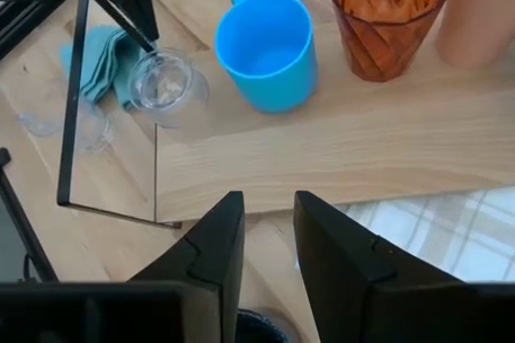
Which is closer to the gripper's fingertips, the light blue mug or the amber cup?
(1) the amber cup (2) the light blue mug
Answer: (1) the amber cup
